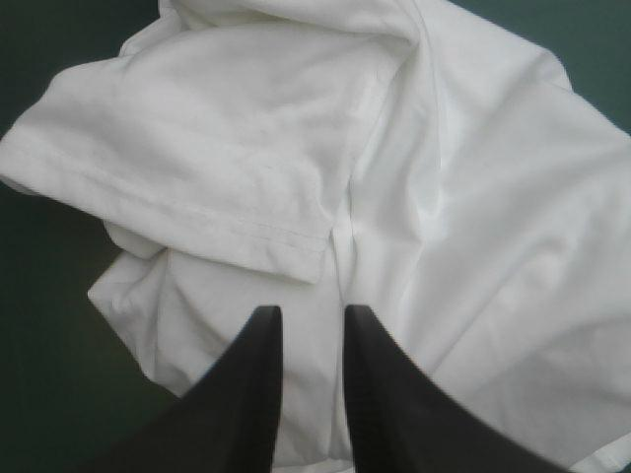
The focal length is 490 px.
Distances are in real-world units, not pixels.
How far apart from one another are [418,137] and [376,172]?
2.6cm

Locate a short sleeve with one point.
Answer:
(197, 148)

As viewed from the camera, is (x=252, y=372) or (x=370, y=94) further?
(x=370, y=94)

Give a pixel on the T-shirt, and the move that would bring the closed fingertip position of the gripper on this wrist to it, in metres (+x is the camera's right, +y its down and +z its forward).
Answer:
[473, 197], offset (0.078, -0.039, 0.119)

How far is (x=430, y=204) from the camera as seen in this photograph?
23.6cm

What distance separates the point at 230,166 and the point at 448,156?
0.347 feet

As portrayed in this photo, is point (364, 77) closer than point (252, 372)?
No

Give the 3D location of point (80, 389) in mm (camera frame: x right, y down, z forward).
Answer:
(-127, 98, 270)

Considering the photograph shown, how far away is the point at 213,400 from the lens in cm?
7.6

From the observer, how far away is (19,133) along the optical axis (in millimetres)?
228

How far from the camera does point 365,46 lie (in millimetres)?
231

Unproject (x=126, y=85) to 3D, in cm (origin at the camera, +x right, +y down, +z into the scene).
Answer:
(-8.3, -5.7, 22.0)

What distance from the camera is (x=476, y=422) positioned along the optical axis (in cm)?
7.1

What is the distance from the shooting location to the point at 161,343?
23.7 centimetres

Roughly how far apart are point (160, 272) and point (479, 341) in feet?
0.520

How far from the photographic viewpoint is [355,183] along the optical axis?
0.778 feet

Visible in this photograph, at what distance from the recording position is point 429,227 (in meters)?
0.237

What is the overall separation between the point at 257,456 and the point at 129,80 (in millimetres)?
188
